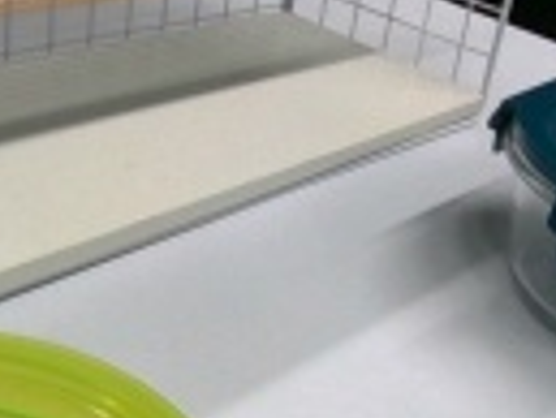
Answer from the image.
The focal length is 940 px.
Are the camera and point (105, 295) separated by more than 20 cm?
yep
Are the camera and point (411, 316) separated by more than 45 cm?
nope
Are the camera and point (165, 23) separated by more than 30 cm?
yep
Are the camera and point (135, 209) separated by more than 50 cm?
nope
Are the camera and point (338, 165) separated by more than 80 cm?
nope
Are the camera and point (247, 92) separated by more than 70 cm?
nope
